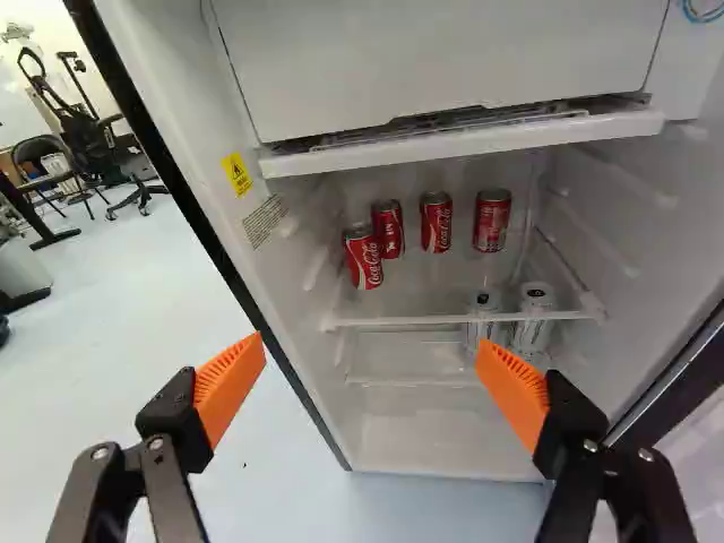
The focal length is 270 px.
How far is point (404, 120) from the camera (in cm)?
24.6
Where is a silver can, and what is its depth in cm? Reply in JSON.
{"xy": [532, 336], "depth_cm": 44.4}
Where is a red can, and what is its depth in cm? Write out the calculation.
Location: (436, 204)
Endpoints: (436, 191), (436, 252)
Span in pixels = 252 - 191 = 61 px
Actual span ~ 11.1 cm
Distance = focal length * actual span / span in pixels = 270 * 11.1 / 61 = 49.1 cm
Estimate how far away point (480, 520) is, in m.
0.516
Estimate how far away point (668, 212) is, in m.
0.252
